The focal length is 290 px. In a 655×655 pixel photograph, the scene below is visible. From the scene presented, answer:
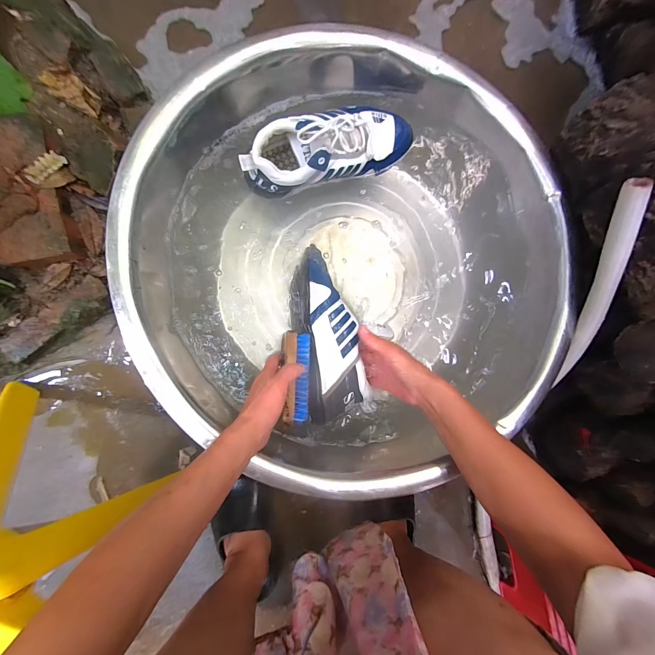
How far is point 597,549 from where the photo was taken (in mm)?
260

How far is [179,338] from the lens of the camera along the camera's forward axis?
1.387 ft

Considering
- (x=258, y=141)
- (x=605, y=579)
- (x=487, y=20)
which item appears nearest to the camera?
(x=605, y=579)

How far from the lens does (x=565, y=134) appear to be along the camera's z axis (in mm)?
414

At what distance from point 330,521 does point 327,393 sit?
0.287 metres

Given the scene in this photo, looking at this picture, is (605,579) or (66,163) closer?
(605,579)

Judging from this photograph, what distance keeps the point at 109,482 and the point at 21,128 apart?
584 mm

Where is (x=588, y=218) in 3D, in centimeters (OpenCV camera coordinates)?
(36.6, -15.2, 40.6)

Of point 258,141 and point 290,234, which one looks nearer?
point 258,141

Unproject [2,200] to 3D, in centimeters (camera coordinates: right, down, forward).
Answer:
(-49.2, -19.3, 43.9)

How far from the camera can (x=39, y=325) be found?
46.9 centimetres

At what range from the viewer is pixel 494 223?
507mm

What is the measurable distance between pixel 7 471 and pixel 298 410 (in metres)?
0.325

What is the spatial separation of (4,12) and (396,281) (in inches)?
30.15

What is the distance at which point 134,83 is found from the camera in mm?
496

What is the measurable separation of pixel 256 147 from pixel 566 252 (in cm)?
47.8

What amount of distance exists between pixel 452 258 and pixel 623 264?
23.1 centimetres

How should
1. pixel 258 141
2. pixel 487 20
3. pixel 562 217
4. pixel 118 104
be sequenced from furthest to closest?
pixel 487 20
pixel 118 104
pixel 562 217
pixel 258 141

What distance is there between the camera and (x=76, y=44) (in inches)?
18.71

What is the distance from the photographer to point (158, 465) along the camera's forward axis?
499mm

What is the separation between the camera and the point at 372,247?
1.782 ft

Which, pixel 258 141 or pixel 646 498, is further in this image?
pixel 646 498

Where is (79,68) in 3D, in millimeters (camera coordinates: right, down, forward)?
(-429, -448, 502)
